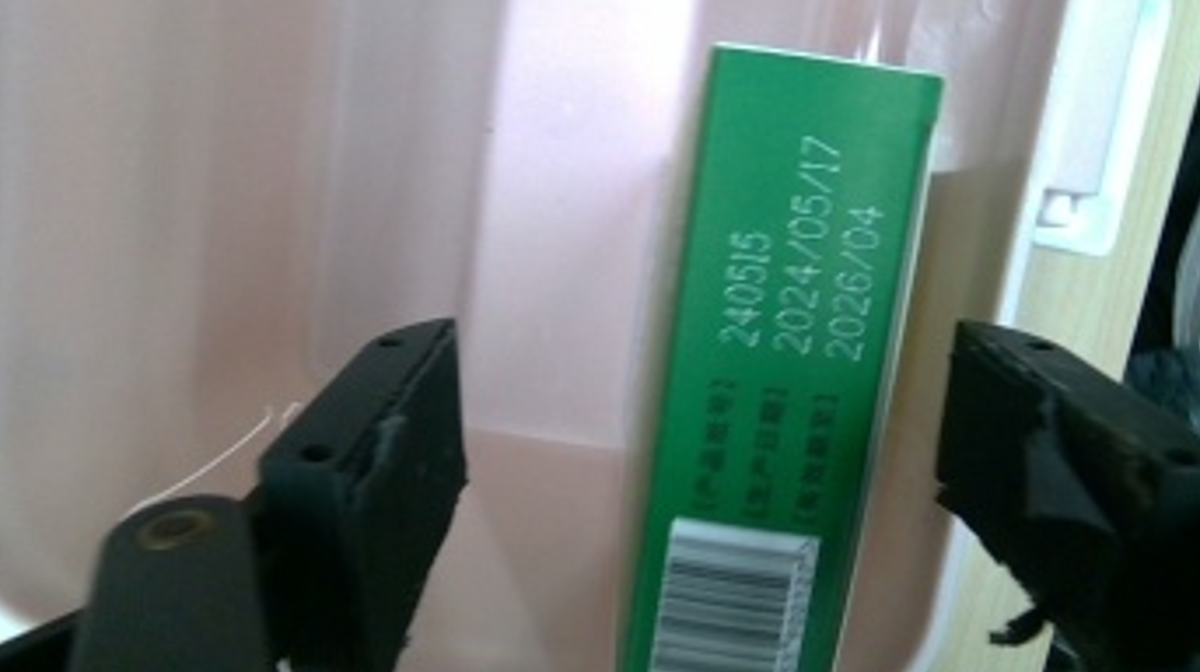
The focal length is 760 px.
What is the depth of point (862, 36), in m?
0.226
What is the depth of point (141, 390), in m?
0.161
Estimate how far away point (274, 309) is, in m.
0.223
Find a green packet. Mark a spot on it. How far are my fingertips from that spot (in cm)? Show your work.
Where the fingertips would meet: pixel (705, 376), depth ≈ 11.2 cm
Green packet: pixel (813, 134), depth ≈ 9.1 cm
Ahead = object depth − fingertip depth = 9.1 − 11.2 = -2.1 cm
Right of the fingertips ≈ 1.1 cm
Down from the fingertips ≈ -3.0 cm
Straight-line distance = √(ahead² + right² + down²) = √((-2.1)² + 1.1² + (-3.0)²) = 3.8 cm
